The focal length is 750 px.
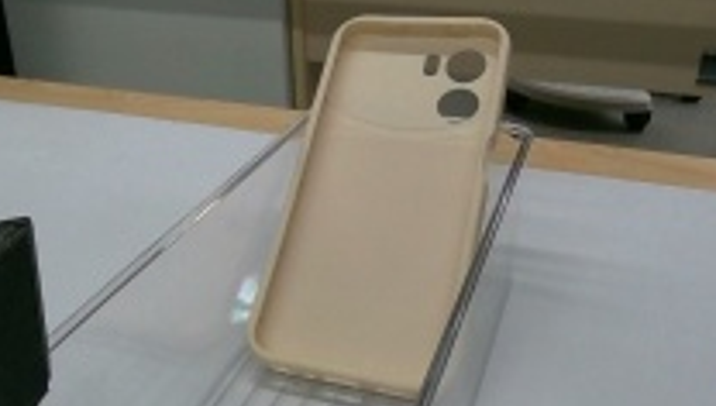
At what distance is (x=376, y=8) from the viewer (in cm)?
153.6

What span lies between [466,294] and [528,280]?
5.67 inches

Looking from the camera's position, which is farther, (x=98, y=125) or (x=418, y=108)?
(x=98, y=125)

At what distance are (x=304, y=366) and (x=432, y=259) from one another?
0.064m

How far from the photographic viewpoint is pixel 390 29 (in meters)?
0.346

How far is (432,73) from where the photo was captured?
33.7cm

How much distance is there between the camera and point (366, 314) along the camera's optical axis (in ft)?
0.938

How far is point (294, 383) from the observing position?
27.8cm

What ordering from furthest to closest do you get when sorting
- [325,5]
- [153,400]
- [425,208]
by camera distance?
[325,5], [425,208], [153,400]

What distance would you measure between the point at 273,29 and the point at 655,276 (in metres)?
1.359

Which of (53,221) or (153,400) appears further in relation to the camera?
(53,221)

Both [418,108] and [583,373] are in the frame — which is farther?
[418,108]

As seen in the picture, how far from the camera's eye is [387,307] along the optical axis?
0.938 feet

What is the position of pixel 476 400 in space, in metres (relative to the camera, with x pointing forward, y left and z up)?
(0.272, -0.042, -0.071)

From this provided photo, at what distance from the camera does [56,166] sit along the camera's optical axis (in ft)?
1.499

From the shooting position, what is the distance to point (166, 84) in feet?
5.750

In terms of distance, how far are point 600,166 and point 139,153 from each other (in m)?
0.299

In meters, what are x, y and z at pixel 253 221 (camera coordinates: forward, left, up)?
(0.301, 0.043, -0.008)

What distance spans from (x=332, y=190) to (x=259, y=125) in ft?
0.878

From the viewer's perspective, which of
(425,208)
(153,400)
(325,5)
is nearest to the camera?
(153,400)

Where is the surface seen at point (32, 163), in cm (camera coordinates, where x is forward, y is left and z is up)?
(46.4, 20.6, 2.5)

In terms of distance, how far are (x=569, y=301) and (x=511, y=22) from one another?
1209 mm

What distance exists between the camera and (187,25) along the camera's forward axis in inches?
65.51
